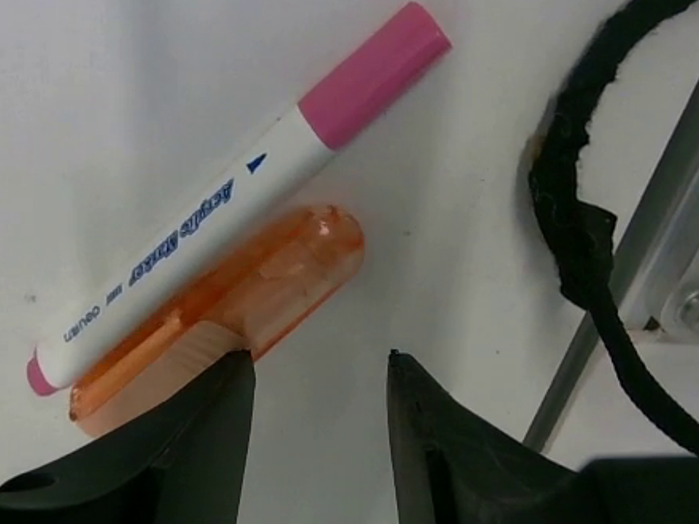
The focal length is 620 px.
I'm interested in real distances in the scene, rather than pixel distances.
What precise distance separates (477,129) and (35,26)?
9.0cm

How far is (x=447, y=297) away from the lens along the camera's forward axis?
163 mm

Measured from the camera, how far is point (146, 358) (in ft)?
0.473

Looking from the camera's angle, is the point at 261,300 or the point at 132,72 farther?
the point at 261,300

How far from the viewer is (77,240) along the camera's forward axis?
13.8cm

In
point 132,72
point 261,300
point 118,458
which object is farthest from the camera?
point 261,300

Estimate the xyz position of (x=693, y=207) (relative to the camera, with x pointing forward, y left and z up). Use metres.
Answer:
(0.153, -0.084, 0.013)

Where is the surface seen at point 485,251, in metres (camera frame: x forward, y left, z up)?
(0.157, -0.034, 0.003)

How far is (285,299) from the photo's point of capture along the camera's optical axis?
0.468 ft

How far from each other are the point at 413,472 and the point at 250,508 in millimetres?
129

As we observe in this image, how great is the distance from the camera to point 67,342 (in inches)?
5.64

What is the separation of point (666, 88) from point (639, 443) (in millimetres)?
122

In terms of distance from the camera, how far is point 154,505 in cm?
7.1

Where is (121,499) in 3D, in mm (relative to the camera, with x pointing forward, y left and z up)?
(63, 23, -24)

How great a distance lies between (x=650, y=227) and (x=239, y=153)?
0.346ft

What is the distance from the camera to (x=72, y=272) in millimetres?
143

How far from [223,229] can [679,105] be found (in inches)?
4.17

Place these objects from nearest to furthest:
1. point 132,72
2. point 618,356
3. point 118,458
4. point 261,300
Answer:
1. point 118,458
2. point 132,72
3. point 261,300
4. point 618,356

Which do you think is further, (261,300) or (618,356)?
(618,356)

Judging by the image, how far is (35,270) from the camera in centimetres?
14.1

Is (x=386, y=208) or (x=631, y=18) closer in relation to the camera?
(x=631, y=18)

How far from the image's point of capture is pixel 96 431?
0.153m

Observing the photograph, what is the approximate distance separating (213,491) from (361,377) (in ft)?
0.254
